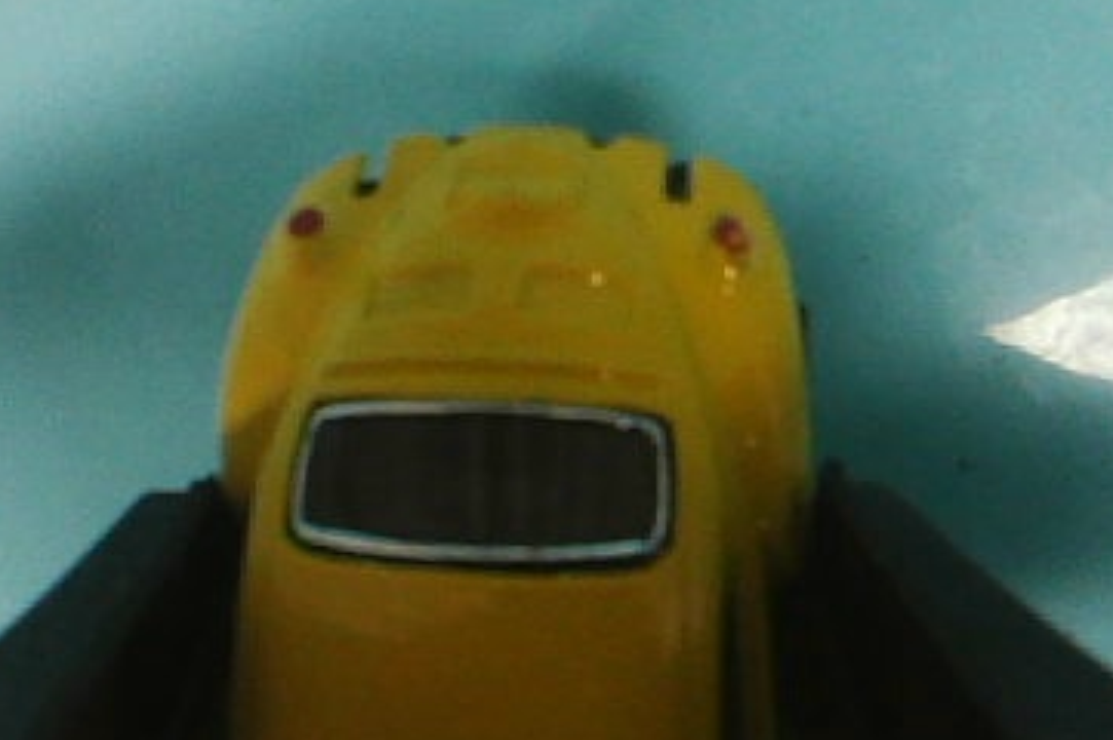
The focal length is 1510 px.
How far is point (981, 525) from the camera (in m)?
0.152
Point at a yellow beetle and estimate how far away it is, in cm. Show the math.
Position in the image: (519, 430)
Edges: (245, 587), (775, 587)
Size in the image = 775 - 245 = 530 px
Actual size ~ 4.0 cm
Distance = focal length * actual size / size in the image = 1510 * 4.0 / 530 = 11.4 cm
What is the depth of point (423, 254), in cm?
11.4
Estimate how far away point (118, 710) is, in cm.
9.3
